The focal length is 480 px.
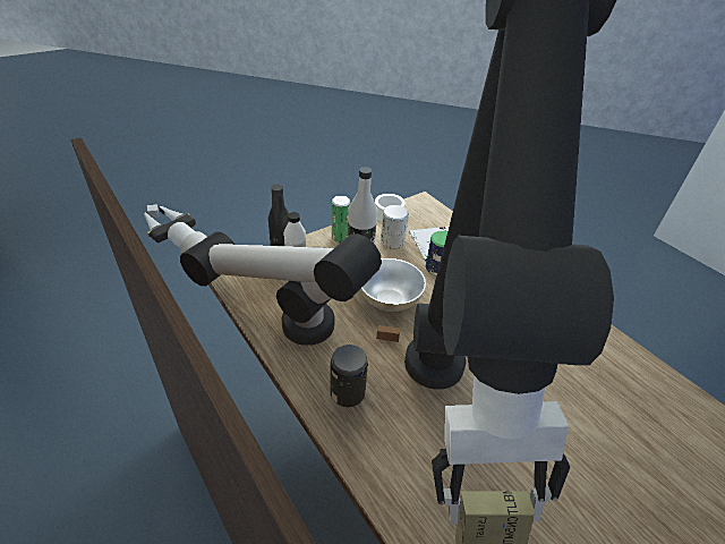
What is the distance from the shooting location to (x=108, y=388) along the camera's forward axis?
175.2 centimetres

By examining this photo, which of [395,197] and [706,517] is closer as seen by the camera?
[706,517]

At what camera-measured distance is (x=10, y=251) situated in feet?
7.489

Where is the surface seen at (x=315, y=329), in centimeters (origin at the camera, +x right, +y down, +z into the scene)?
(-11.0, 13.4, 112.8)

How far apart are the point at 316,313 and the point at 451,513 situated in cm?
62.4

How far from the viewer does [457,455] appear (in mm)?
485

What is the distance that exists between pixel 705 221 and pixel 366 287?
207.0 cm

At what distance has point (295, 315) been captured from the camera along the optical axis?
1088mm

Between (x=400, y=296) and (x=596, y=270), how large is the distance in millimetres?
903

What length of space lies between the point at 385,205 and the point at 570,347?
4.060 feet

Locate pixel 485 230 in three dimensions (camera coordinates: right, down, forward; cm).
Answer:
(10.7, -3.6, 42.0)

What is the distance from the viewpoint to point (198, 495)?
4.868 feet

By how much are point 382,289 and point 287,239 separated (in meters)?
0.283

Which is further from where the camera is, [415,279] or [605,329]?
[415,279]

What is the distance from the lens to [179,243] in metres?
1.209

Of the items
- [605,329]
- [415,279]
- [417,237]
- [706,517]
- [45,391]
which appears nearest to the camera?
[605,329]

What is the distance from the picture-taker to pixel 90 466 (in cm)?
153.5

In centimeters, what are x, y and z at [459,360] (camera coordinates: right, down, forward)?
(21.7, 19.9, 108.0)

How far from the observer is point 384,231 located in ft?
4.581

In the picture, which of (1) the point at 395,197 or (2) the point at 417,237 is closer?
(2) the point at 417,237

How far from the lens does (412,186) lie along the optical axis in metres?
2.908

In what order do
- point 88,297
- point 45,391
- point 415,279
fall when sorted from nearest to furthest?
point 415,279
point 45,391
point 88,297

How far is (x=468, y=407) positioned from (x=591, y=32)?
42.0cm
